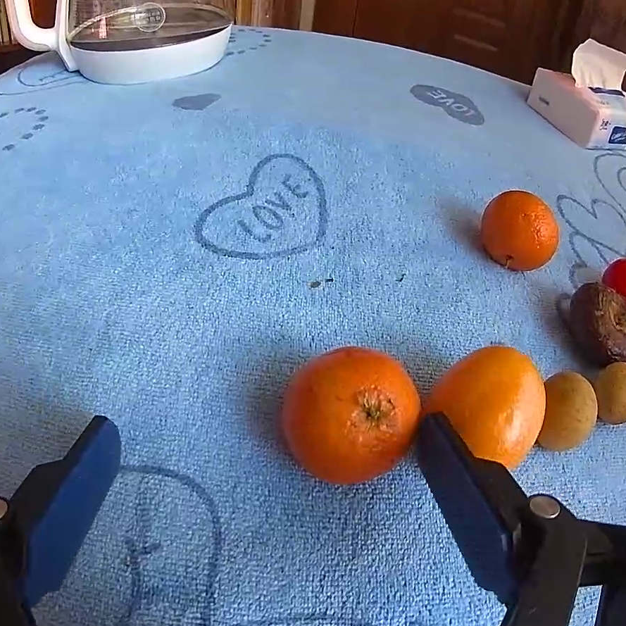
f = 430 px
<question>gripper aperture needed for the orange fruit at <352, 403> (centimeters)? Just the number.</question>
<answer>3.8</answer>
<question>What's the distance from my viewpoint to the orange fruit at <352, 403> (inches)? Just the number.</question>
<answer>4.1</answer>
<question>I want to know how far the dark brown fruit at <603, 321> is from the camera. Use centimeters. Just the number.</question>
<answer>14.4</answer>
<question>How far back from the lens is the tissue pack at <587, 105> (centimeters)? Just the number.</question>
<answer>29.2</answer>
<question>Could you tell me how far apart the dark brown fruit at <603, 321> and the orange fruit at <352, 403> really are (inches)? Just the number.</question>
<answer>5.1</answer>
